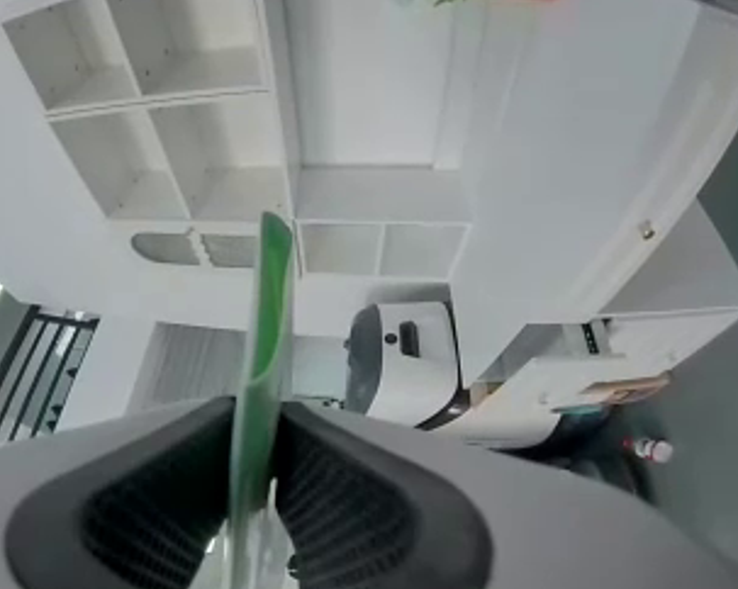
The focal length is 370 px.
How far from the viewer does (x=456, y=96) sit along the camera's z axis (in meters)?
0.987

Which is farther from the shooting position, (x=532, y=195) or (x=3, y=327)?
(x=3, y=327)

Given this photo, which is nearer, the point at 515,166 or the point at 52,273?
the point at 515,166

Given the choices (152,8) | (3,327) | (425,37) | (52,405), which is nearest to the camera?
(152,8)

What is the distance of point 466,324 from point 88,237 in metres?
1.750

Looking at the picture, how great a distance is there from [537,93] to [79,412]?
2.832m

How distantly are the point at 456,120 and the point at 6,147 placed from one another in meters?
1.747

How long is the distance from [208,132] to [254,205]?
0.973 ft

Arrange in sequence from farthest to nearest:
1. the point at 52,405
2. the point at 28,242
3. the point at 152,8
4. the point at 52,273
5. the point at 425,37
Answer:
the point at 52,405 → the point at 52,273 → the point at 28,242 → the point at 425,37 → the point at 152,8

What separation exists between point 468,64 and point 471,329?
754 mm

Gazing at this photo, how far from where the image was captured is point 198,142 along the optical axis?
100.4cm

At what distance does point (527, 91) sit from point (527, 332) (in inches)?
21.47

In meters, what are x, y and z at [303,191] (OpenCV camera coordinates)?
(-0.200, -0.326, 1.119)

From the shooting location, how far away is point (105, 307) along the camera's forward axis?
7.110ft

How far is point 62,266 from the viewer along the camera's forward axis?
1.722 m

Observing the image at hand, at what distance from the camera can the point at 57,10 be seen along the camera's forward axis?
56.9cm

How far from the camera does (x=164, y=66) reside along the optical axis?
0.735m

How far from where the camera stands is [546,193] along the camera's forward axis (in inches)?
27.83

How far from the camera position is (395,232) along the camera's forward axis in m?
1.424

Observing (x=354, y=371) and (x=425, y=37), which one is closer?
(x=425, y=37)

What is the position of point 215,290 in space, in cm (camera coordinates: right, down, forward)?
(-83.7, -0.4, 191.4)

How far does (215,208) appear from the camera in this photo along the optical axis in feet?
3.454

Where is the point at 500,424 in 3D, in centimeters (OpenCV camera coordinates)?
(54.8, 53.5, 154.2)
